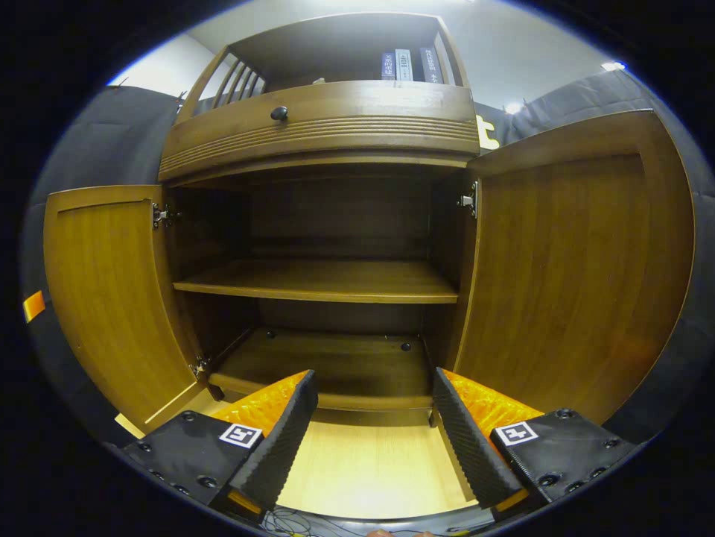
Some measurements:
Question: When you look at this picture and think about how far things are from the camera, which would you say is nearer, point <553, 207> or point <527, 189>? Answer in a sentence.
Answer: Measured from the camera, the closer of point <553, 207> and point <527, 189> is point <553, 207>.

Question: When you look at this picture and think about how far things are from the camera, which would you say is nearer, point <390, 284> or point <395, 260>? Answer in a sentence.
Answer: Measured from the camera, the closer of point <390, 284> and point <395, 260> is point <390, 284>.

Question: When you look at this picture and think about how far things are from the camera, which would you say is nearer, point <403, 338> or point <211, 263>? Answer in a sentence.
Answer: Measured from the camera, the closer of point <403, 338> and point <211, 263> is point <211, 263>.

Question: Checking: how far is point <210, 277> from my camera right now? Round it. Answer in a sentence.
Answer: The camera depth at point <210, 277> is 44 centimetres.

